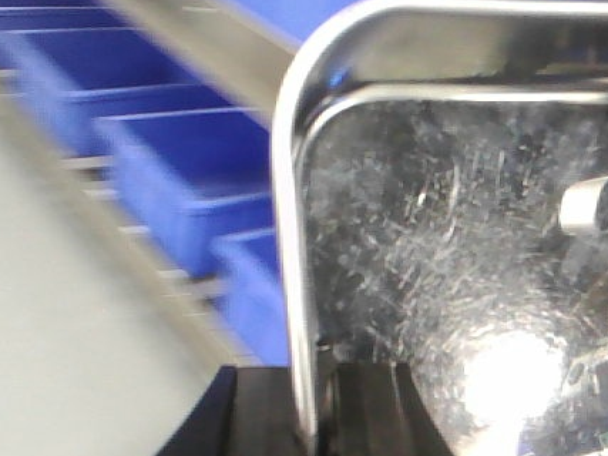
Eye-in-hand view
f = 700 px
Next, the distance between the point at (264, 331) and the silver tray near (503, 251). Report lengths in cm. Leave out the unit. 82.0
Work out how far the silver tray near (503, 251) is from the camera's viewpoint. Report lengths in cm. Leave out the unit. 18.1
What's the depth of the point at (4, 332) in this frame? Report lengths in cm. Leave out the unit. 129.7
If you stretched a string from the point at (235, 325) straight to the point at (164, 384), how long would it be? Report lengths in cm. Leave out the unit. 28.3
I need to know which of the point at (164, 384) and the point at (473, 201) is farther from the camera. point at (164, 384)
Am I right that the point at (264, 331) is closer to the camera than the point at (329, 66), or not? No.
What's the depth of the point at (57, 341) in this frame? Report lengths in cm. Leave out the unit. 129.7
